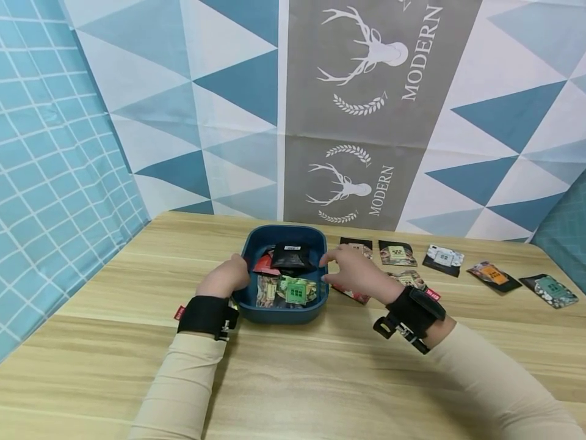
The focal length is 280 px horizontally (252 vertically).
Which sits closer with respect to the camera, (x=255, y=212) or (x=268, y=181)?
(x=268, y=181)

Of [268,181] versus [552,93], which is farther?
[268,181]

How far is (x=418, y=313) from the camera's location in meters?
0.35

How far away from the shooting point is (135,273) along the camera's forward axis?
0.58 m

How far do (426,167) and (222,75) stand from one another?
1.531ft

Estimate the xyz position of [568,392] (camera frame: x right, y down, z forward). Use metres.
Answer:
(0.403, 0.281, 0.385)

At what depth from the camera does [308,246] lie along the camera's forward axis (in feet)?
2.13

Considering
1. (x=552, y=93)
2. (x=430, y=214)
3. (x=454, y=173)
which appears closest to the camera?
(x=552, y=93)

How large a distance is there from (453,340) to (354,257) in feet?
0.55

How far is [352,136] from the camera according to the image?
584 mm

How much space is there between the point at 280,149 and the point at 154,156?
290 millimetres

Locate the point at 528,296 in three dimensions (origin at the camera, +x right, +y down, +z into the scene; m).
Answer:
(0.480, 0.173, 0.541)

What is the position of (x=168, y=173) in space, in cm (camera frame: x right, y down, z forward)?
(-34.7, -14.4, 82.5)

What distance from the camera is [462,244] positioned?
68.0cm

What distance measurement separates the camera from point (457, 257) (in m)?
0.63

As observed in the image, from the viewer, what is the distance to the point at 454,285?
56.3 cm

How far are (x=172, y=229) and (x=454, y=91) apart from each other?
69.1 centimetres

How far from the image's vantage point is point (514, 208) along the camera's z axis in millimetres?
628

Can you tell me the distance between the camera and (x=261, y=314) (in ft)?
1.60

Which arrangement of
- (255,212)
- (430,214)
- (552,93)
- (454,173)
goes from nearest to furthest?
(552,93)
(454,173)
(430,214)
(255,212)

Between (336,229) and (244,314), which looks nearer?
(244,314)

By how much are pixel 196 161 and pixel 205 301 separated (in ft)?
1.85

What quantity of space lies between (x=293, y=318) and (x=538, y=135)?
1.927 ft
